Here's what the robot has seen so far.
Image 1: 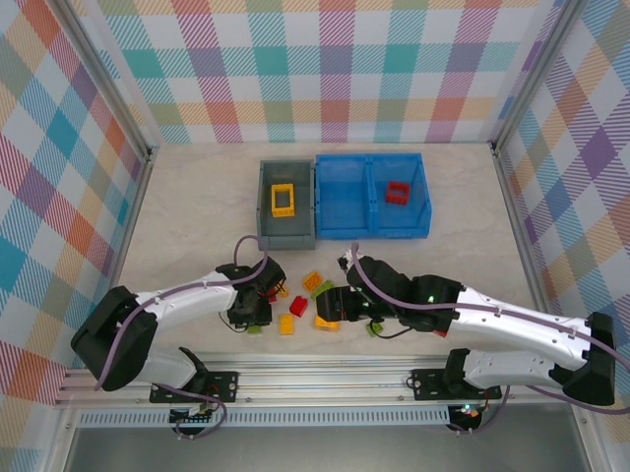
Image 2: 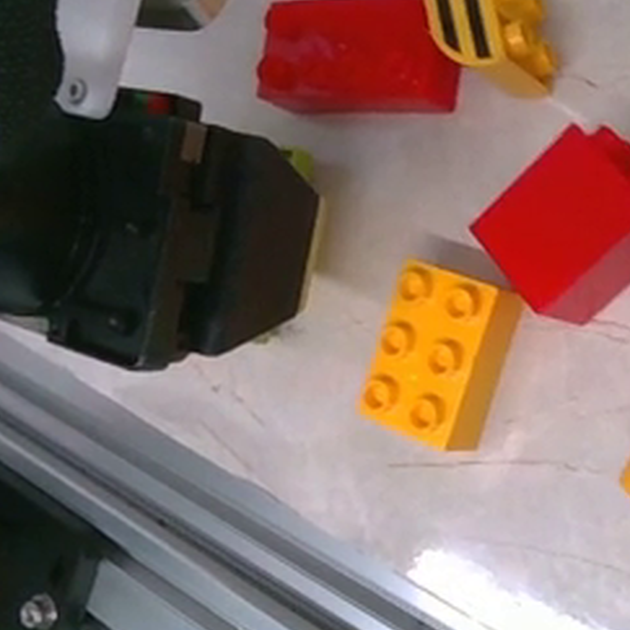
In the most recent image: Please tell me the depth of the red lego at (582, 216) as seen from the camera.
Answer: 25.0 cm.
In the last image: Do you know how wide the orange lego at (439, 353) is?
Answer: 3.5 cm.
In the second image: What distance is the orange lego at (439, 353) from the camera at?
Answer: 28.2 cm.
